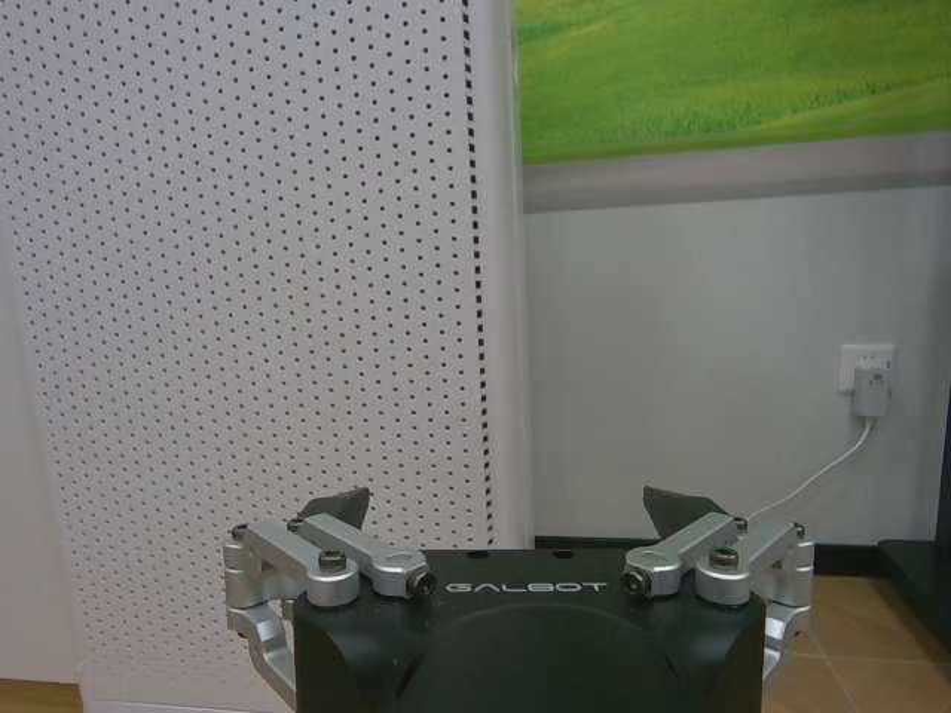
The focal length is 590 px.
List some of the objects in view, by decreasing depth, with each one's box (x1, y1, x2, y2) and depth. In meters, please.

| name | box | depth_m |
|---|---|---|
| white wall socket | [837, 343, 896, 392] | 0.993 |
| green grass picture | [516, 0, 951, 163] | 0.990 |
| white power adapter | [851, 367, 890, 419] | 0.980 |
| white perforated metal panel | [0, 0, 508, 709] | 0.577 |

